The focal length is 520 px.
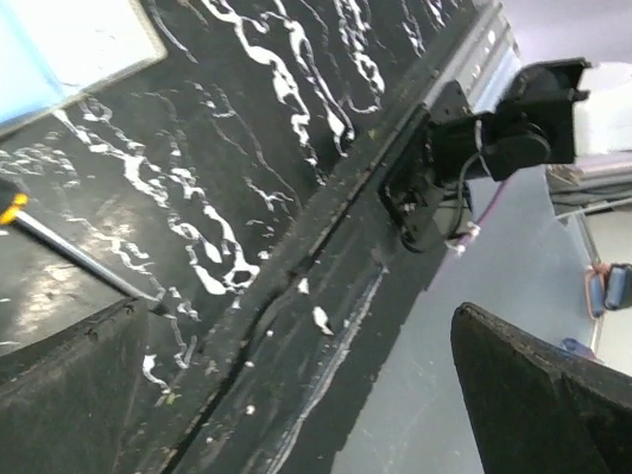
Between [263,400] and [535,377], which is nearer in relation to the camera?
[535,377]

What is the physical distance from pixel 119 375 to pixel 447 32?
1.895 feet

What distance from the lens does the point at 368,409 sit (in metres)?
0.43

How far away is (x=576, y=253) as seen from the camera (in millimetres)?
887

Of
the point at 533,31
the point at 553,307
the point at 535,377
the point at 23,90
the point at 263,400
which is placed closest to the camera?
the point at 535,377

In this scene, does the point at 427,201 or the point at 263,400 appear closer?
the point at 263,400

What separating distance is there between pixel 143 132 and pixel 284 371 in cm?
18.9

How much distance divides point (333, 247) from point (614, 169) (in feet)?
1.74

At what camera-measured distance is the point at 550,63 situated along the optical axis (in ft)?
1.48

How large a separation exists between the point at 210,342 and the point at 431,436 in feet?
0.93

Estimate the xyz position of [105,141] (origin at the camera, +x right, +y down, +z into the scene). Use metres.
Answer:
(-0.116, -0.052, 0.280)

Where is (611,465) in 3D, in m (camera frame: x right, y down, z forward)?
(0.042, 0.033, 0.073)

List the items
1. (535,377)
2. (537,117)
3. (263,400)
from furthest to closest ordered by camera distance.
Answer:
(537,117), (263,400), (535,377)

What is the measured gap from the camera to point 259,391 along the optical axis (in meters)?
0.35

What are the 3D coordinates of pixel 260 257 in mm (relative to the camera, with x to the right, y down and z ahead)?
(-39, 14, 357)

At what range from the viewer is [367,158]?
461mm

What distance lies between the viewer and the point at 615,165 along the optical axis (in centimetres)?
73.4

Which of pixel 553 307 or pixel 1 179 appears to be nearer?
pixel 1 179

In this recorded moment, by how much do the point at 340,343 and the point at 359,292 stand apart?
0.162 ft

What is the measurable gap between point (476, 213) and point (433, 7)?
23.6 cm

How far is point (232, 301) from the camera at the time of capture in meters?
0.34

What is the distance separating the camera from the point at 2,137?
9.53 inches

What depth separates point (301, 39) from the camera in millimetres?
408
